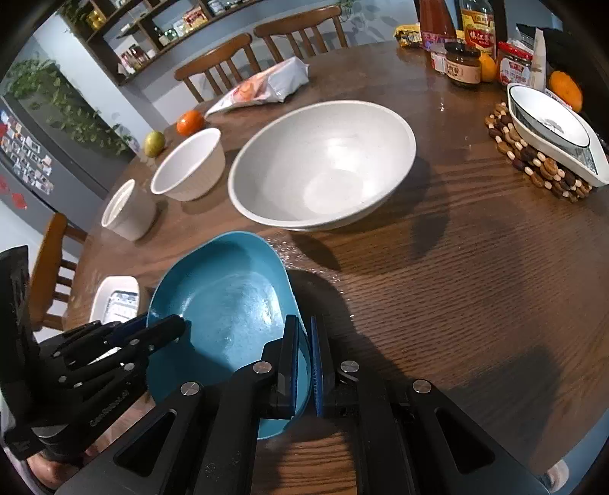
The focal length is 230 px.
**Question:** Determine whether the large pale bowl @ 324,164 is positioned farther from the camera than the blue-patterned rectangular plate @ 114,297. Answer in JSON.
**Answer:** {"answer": false}

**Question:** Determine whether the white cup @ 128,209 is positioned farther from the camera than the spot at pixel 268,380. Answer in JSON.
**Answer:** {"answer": true}

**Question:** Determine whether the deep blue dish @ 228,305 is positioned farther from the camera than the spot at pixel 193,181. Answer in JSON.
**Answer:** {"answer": false}

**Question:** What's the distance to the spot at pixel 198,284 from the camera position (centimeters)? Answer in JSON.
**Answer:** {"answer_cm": 17.5}

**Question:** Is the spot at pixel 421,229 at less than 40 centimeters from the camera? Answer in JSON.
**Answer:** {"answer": true}

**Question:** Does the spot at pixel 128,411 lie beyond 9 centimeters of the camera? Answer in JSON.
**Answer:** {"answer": true}

